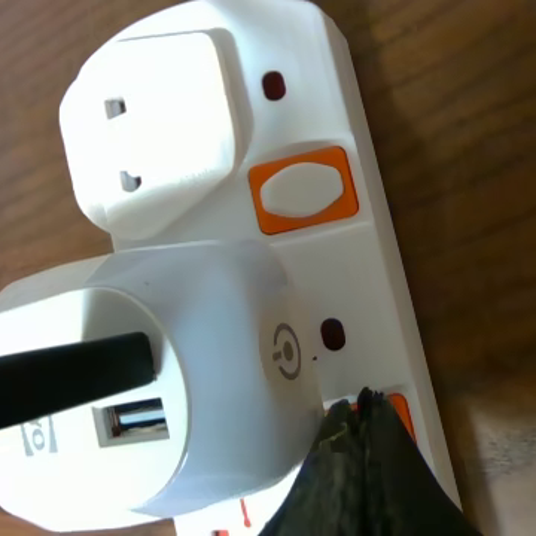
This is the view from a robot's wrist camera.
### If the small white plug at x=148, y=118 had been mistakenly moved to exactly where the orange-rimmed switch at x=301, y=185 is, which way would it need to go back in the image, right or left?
Left.

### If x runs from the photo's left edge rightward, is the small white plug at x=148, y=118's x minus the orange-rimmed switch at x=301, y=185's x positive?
No.

